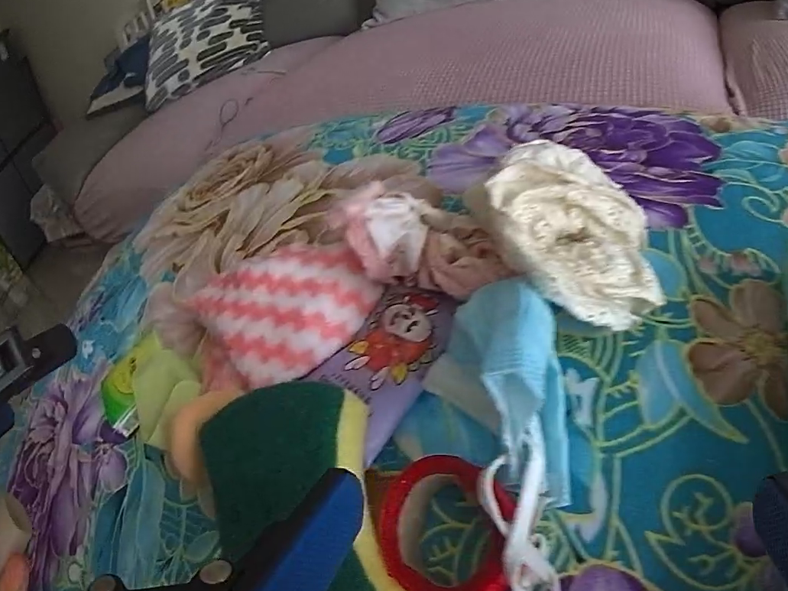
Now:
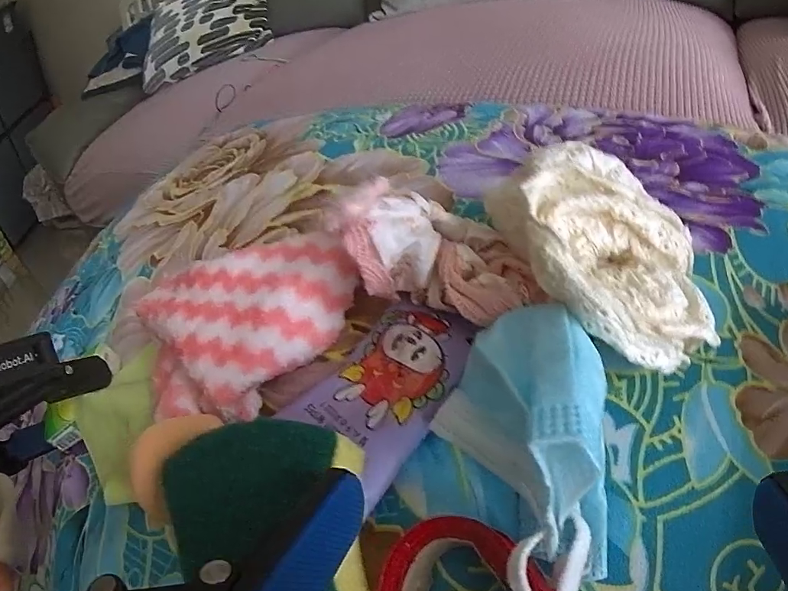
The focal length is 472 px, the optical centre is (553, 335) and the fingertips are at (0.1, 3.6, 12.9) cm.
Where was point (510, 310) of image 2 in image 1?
[484, 285]
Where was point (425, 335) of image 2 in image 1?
[417, 311]
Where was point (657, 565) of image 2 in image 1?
[615, 496]
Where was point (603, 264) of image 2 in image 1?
[562, 242]
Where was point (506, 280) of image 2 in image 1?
[483, 261]
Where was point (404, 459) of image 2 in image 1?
[402, 413]
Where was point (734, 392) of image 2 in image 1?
[685, 348]
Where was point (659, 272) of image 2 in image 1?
[606, 246]
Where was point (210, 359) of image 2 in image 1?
[255, 356]
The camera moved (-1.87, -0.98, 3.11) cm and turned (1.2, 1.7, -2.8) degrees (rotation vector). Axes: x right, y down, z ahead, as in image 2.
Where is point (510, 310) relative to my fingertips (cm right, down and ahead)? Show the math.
In image 1: (484, 285)
Lens distortion: small
With the camera's turn undone = (484, 285) rotated by (-1.2, -1.7, 2.8) degrees = (472, 291)
Parallax in x = 472 - 510 = -38 px
Pixels from centre = 472 - 553 = -81 px
Depth = (focal length * move right - pixels from centre * move ahead) / parallax = (472 * (-1.87) - (-81) * 3.11) / (-38) = (-882.64 - (-251.91)) / (-38) = -630.73 / (-38) = 16.6 cm
Right of the camera = (x - centre x) * depth / focal length = (510 - 553) * 16.6 / 472 = -1.5 cm
Down from the camera = (y - centre y) * depth / focal length = (310 - 335) * 16.6 / 472 = -0.9 cm
Offset = (right, down, depth) - fingertips = (-1.5, -0.9, 16.6) - (0.1, 3.6, 12.9) = (-1.6, -4.5, 3.7) cm
Between the fingers? no
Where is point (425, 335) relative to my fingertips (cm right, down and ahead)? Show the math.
In image 1: (417, 311)
Lens distortion: too large to triangulate
Depth ≈ 17.9 cm
Right of the camera = (x - centre x) * depth / focal length = (425 - 553) * 17.9 / 472 = -4.9 cm
Down from the camera = (y - centre y) * depth / focal length = (335 - 335) * 17.9 / 472 = 0.0 cm
Offset = (right, down, depth) - fingertips = (-4.9, 0.0, 17.9) - (0.1, 3.6, 12.9) = (-5.0, -3.6, 5.0) cm
Between the fingers? no
